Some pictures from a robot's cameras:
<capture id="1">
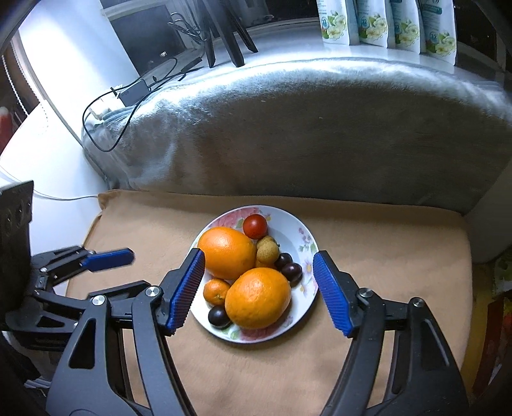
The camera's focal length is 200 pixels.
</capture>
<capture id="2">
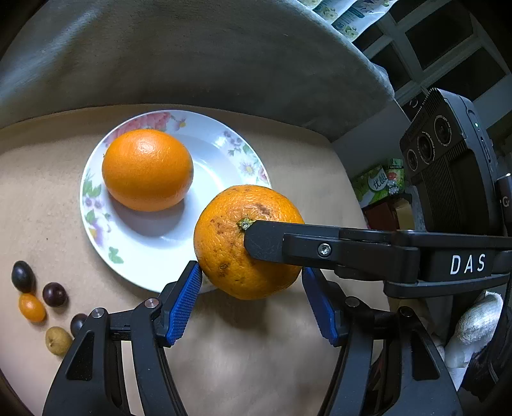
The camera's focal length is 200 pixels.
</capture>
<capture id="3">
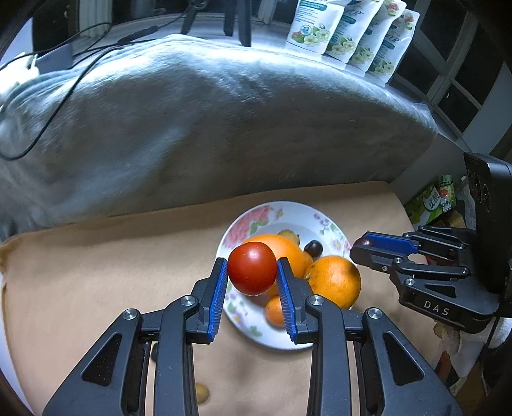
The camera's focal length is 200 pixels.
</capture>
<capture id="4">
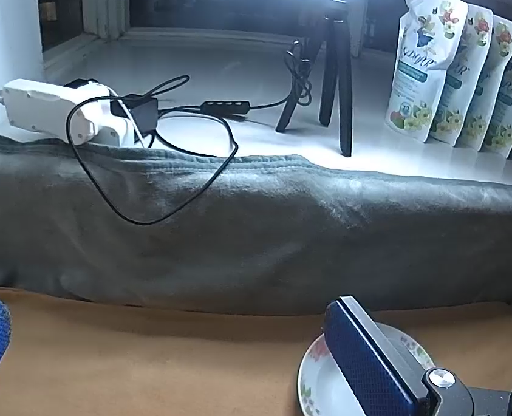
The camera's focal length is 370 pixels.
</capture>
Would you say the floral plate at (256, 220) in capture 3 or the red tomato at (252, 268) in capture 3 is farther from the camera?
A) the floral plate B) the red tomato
A
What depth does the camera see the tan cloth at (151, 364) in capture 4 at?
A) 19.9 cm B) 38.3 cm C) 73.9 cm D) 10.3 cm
B
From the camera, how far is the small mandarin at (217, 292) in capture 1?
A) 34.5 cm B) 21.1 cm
B
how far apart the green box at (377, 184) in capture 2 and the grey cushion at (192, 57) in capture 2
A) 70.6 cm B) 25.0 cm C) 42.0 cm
A
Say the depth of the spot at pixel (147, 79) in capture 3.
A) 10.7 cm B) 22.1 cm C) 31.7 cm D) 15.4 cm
A
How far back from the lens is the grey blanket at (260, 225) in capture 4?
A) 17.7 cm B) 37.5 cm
B
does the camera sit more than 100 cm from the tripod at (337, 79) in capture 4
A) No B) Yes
A
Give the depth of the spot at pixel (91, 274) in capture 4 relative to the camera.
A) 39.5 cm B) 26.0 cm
A
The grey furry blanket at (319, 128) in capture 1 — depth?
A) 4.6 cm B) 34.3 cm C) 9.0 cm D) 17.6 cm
D
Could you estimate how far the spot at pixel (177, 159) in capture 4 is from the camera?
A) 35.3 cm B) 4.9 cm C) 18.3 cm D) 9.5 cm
A
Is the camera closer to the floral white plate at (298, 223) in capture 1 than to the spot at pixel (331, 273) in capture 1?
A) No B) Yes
A
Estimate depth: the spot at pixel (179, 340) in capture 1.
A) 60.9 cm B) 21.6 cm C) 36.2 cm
B
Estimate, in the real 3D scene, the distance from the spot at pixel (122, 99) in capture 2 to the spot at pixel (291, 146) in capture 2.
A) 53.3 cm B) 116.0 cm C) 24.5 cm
C
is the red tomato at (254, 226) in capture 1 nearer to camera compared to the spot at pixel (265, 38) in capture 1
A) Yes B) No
A
